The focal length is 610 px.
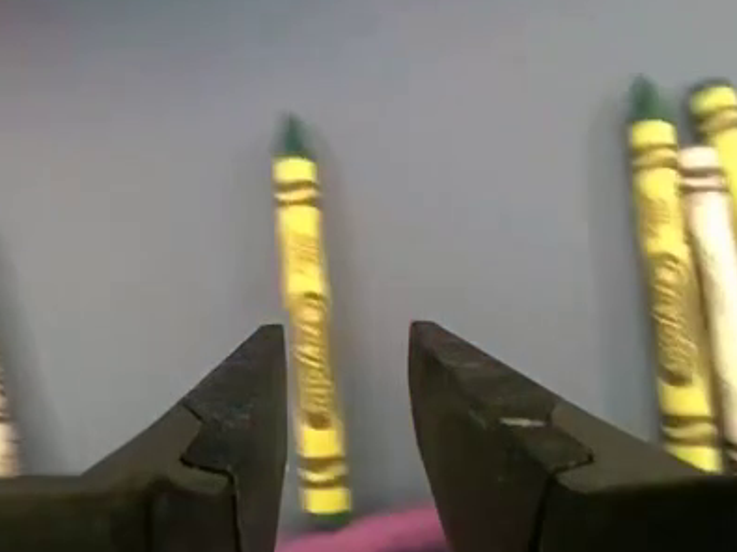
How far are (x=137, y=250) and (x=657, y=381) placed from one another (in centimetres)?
12.0

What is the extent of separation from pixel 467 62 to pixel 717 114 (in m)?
0.06

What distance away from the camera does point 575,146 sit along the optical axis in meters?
0.15

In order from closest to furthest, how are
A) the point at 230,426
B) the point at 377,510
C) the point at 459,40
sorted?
the point at 230,426
the point at 377,510
the point at 459,40

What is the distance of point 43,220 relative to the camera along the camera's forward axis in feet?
0.45

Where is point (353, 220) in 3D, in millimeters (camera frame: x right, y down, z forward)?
(-4, -13, 144)

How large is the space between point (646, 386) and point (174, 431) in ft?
0.37

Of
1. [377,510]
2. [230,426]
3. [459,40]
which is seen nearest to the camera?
[230,426]

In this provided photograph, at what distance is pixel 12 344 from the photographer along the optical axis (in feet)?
0.42

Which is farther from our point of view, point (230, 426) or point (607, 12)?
point (607, 12)

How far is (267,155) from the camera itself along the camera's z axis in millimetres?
145

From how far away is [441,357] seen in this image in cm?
9.1

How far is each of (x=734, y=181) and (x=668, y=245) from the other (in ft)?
0.07

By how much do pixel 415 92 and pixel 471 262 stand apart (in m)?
0.04

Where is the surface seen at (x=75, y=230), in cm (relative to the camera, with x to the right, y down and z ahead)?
(-7.0, -1.1, 13.6)

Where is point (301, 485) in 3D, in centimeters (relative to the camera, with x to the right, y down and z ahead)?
(-1.5, 4.5, 13.0)

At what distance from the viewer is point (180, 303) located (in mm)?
135

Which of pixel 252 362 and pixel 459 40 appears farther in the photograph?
pixel 459 40

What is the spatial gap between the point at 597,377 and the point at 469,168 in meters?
0.06

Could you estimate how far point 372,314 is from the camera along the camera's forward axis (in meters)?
0.14

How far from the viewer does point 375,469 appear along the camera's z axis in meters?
0.13

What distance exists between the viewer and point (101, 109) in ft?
0.47
